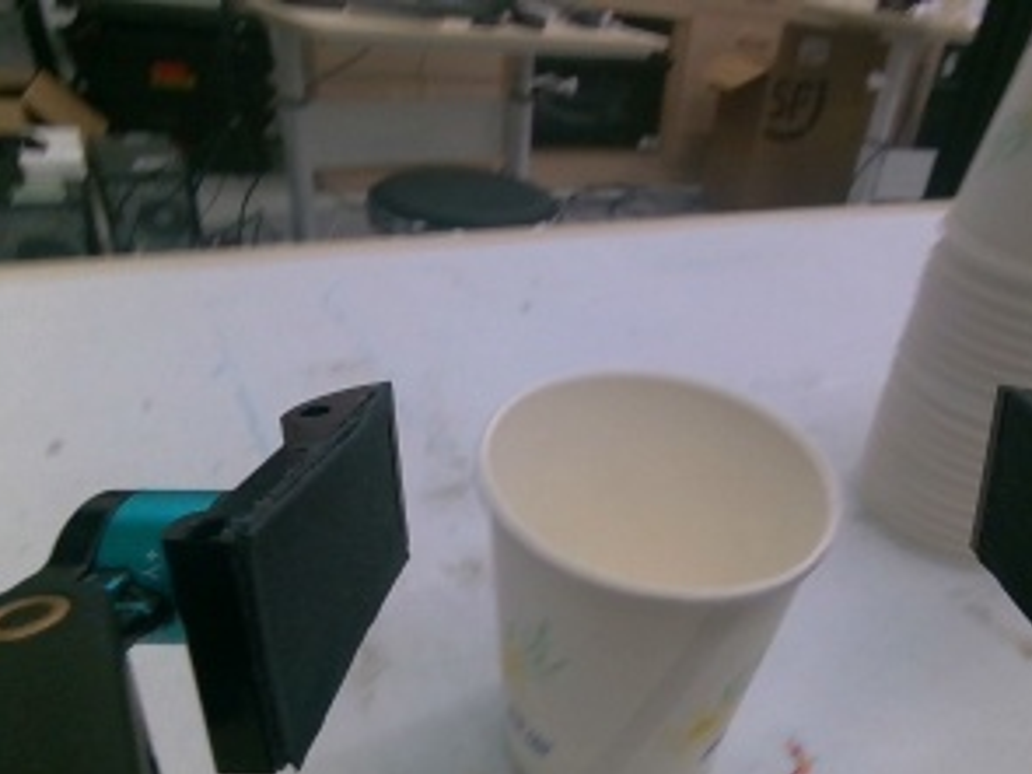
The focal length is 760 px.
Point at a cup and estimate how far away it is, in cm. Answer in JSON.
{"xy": [662, 499], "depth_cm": 17.1}
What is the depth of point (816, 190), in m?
2.742
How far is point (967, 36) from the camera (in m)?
1.971
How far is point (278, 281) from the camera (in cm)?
38.6
